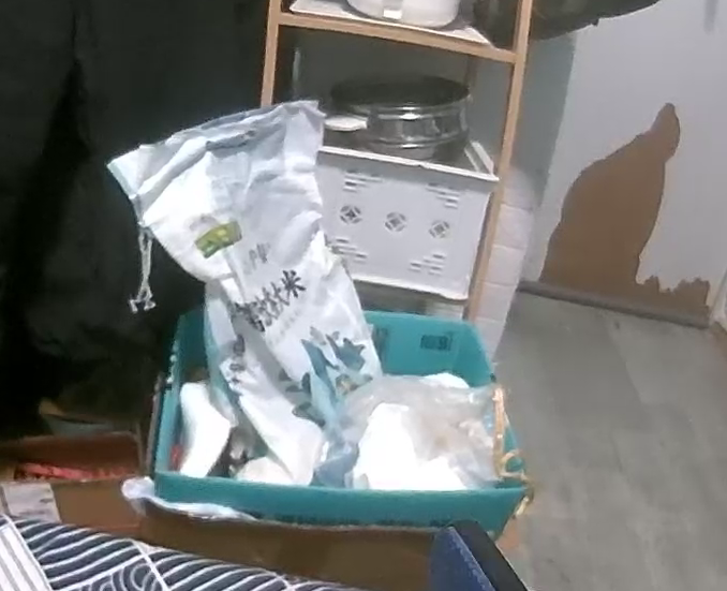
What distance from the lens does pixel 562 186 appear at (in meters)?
1.62

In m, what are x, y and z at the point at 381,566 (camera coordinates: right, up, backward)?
(0.026, -0.263, -0.615)

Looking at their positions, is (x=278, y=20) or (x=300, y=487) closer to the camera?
(x=300, y=487)

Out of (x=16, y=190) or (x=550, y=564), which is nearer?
(x=16, y=190)

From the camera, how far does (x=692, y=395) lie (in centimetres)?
149.5

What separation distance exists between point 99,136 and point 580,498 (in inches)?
39.23

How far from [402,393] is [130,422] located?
43.9cm

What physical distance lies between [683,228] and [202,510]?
1576mm

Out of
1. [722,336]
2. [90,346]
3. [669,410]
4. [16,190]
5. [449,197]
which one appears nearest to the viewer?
[16,190]

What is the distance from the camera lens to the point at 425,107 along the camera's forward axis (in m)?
0.84

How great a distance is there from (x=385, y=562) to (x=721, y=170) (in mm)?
1487

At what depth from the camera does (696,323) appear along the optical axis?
5.859ft

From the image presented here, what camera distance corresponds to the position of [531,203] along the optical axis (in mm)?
1134

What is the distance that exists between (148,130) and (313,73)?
431 millimetres

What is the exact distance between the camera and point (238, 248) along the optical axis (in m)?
0.58

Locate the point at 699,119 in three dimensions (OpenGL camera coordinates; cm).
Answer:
(89.1, 45.5, -151.9)

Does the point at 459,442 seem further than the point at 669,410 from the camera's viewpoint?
No

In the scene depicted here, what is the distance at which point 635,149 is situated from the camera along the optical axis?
1567 mm

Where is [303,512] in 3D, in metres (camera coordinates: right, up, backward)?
(-0.049, -0.191, -0.564)

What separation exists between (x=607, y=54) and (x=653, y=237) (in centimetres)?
50.9

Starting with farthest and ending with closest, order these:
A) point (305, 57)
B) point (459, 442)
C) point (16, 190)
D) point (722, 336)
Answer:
1. point (722, 336)
2. point (305, 57)
3. point (459, 442)
4. point (16, 190)

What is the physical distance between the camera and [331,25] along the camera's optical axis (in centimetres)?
71.3

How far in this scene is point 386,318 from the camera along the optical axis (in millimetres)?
786
